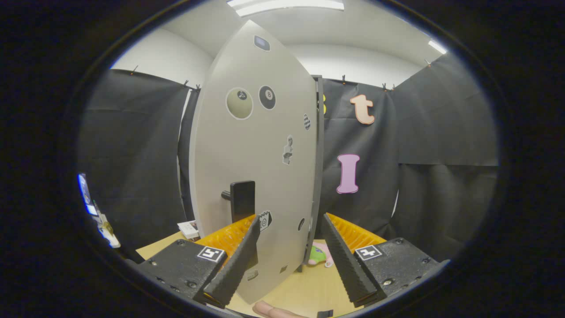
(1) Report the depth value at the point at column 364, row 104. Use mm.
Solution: 885 millimetres
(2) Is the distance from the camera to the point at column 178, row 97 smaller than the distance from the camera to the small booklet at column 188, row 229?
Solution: Nope
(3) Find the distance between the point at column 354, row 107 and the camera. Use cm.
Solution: 89.9 centimetres
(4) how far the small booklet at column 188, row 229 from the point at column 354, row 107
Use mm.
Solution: 1442 millimetres
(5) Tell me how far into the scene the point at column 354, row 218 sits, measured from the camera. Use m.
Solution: 0.911 metres
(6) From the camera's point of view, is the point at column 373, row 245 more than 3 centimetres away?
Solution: Yep
